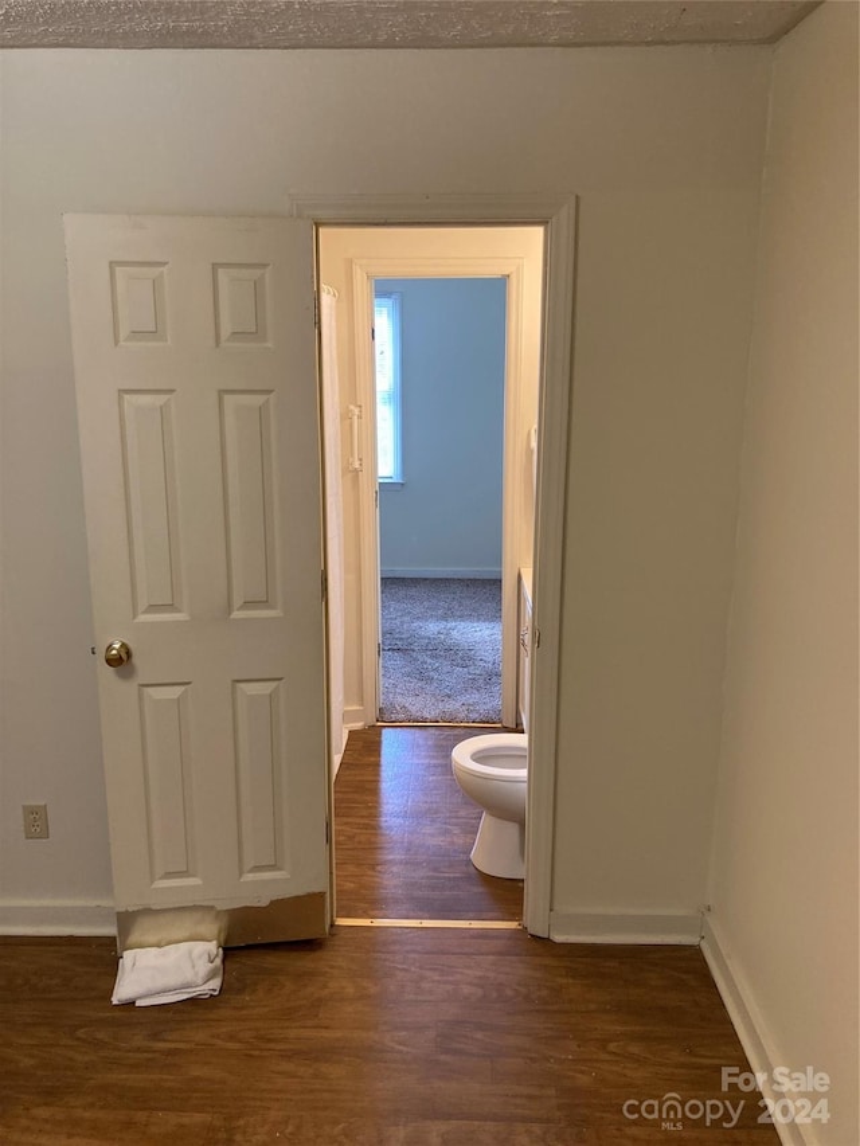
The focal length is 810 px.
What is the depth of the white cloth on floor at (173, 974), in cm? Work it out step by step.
Edge pixels: (115, 981), (223, 967)
True size ≈ 29.9 cm
Size in pixels = √((223 − 115)² + (981 − 967)²) = 109 px
Depth = focal length × true size / size in pixels = 810 × 29.9 / 109 = 222.2 cm
